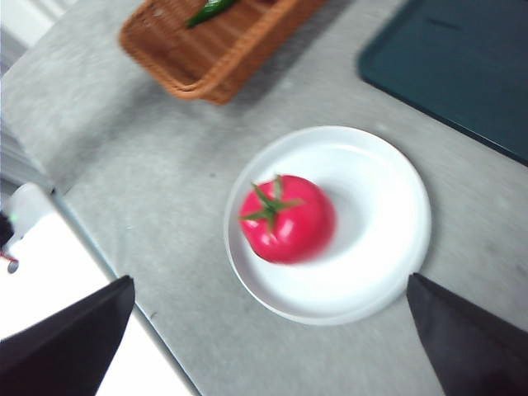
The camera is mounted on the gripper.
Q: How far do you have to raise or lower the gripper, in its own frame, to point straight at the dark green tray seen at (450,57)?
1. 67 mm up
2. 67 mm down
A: 1
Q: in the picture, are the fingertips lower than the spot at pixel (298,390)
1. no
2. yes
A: 1
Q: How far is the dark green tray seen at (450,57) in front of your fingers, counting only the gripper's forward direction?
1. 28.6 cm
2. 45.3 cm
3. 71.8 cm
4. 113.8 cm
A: 1
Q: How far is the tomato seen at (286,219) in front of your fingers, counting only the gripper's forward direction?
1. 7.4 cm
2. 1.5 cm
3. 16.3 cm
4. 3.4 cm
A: 3
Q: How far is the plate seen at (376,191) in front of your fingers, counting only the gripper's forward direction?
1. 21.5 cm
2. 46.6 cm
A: 1
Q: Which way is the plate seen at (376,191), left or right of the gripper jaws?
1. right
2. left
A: 1
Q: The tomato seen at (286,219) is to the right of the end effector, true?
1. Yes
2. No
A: 1
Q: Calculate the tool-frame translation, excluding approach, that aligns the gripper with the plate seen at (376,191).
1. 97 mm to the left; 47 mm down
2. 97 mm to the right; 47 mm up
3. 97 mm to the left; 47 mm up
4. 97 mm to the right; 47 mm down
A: 4
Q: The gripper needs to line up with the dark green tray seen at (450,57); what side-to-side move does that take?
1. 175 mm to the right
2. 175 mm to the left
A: 1
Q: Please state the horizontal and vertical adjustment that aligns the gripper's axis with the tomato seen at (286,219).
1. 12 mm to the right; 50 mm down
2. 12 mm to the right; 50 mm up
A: 1
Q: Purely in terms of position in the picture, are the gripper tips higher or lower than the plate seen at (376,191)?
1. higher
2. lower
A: 2
